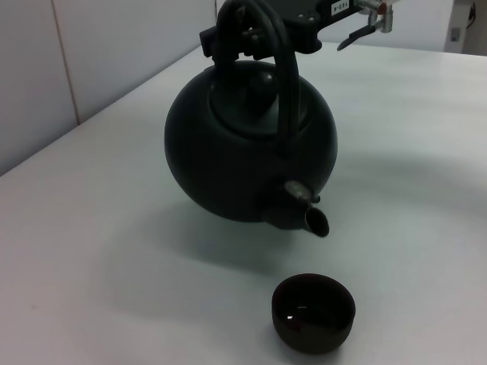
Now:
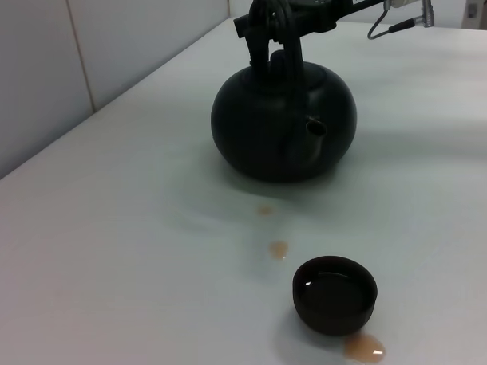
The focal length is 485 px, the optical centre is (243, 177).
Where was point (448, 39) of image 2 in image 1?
[430, 62]
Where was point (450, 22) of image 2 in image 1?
[433, 45]
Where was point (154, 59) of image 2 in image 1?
[141, 73]
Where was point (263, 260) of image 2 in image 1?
[243, 277]
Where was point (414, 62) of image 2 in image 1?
[397, 84]
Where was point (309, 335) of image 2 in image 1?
[287, 354]
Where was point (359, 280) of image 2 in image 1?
[338, 299]
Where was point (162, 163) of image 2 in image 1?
[145, 177]
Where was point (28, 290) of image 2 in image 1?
[3, 304]
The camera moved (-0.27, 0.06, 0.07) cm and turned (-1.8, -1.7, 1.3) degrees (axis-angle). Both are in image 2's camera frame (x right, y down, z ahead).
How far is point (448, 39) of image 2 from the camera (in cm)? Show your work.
In image 1: (430, 62)
Lens distortion: small
Without the rotation = (430, 62) rotated by (1.8, 1.7, -1.3) degrees = (445, 40)
Parallax in x = 445 - 448 = -3 px, too small to triangulate
Depth ≈ 73.5 cm
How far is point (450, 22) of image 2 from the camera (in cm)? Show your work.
In image 1: (433, 45)
Lens distortion: small
Without the rotation = (433, 45) rotated by (1.8, 1.7, -1.3) degrees = (448, 22)
Parallax in x = 448 - 450 = -2 px, too small to triangulate
Depth ≈ 79.0 cm
